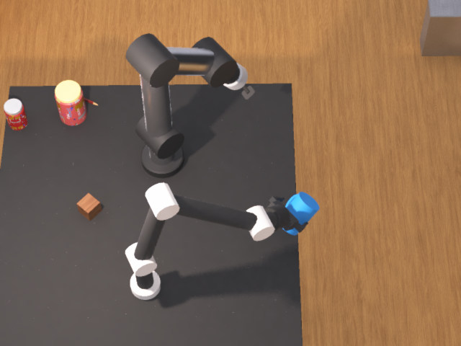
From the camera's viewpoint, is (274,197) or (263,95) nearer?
(274,197)

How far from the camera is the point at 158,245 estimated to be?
3426 mm

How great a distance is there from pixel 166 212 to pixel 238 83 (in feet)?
2.170

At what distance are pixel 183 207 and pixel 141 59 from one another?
0.434 metres

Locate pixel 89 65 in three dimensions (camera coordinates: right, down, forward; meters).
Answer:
(-0.621, -0.475, 4.932)

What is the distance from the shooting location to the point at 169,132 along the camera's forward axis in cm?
339.3

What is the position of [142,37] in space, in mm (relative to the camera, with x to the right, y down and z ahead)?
(-243, -375, 3109)

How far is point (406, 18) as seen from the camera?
16.563ft

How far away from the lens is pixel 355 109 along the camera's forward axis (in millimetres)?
4797

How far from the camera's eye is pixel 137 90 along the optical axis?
146.64 inches

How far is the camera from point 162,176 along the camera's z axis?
11.609 feet

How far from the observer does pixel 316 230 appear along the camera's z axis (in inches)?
177.07

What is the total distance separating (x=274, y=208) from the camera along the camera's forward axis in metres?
3.213

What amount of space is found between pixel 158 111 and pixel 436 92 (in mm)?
1918

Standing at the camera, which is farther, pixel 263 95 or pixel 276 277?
pixel 263 95

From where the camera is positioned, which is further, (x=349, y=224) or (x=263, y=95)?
(x=349, y=224)

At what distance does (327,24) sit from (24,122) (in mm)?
1863
